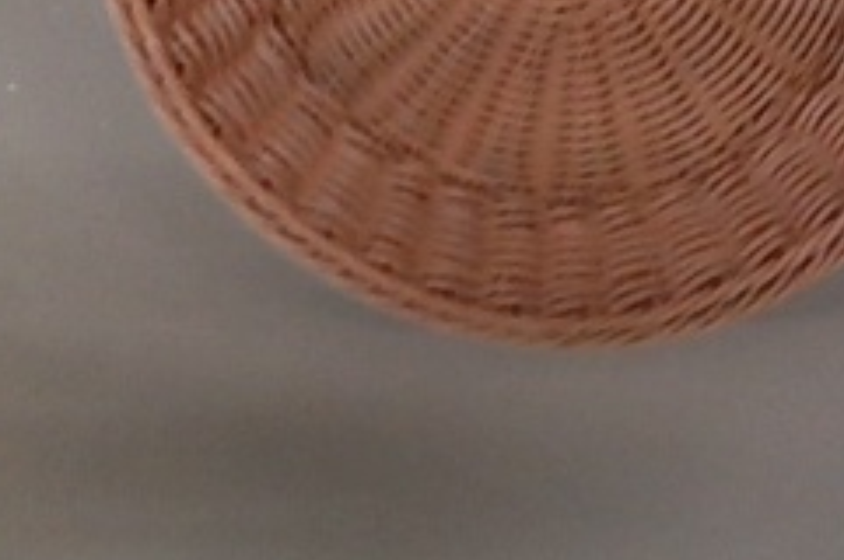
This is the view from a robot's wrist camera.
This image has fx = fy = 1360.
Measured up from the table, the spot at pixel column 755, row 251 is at 42 mm.
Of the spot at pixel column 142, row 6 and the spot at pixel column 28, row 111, the spot at pixel column 28, row 111 is lower.
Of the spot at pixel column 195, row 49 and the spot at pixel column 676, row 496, the spot at pixel column 195, row 49 is higher.
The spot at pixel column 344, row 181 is 31 mm above the table.
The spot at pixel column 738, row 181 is 19 mm above the table.
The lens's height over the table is 477 mm.
